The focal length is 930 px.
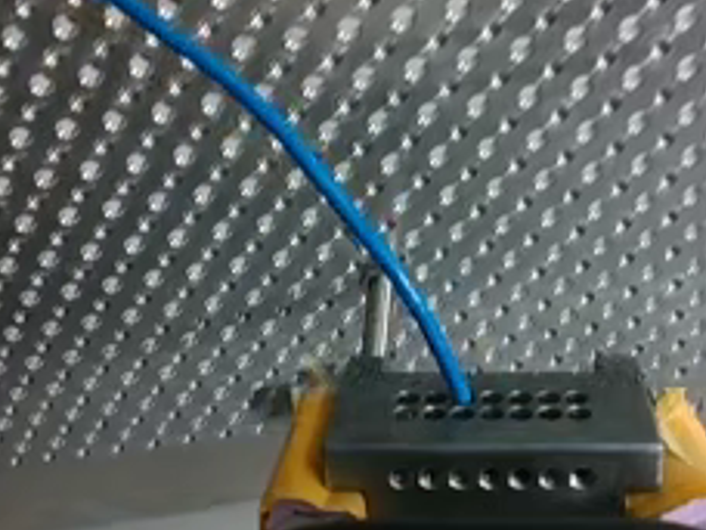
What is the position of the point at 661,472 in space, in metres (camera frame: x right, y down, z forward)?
(0.040, 0.027, 0.117)

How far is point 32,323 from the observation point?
46.4 centimetres

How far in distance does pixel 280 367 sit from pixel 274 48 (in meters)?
0.177

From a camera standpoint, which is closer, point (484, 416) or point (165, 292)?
point (484, 416)

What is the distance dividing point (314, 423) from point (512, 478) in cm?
3.0

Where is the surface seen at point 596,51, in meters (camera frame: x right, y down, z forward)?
(0.089, -0.079, 0.338)

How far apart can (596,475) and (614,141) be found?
0.267 meters

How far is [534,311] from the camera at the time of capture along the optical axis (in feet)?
1.410

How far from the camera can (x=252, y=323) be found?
451mm

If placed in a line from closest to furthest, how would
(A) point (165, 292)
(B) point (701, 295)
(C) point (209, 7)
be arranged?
1. (C) point (209, 7)
2. (B) point (701, 295)
3. (A) point (165, 292)

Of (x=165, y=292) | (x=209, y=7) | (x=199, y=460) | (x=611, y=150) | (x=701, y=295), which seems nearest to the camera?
(x=209, y=7)

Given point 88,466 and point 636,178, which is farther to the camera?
point 88,466

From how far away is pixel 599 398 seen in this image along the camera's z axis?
12.6 centimetres

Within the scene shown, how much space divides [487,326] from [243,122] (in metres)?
0.151

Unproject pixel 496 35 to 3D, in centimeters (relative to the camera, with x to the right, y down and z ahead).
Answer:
(5.3, -8.4, 33.9)

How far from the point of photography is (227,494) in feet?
1.794

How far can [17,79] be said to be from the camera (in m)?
0.373

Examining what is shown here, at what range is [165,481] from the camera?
0.543m

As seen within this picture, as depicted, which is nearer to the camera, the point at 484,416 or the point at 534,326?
the point at 484,416

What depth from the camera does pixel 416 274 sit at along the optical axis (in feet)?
1.384

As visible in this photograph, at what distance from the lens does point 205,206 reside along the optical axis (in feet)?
1.331

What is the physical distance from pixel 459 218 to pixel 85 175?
155mm
